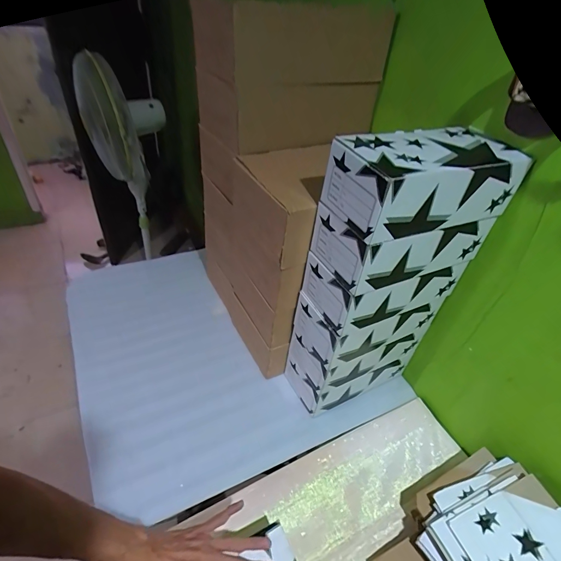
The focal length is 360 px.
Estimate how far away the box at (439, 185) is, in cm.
50.5
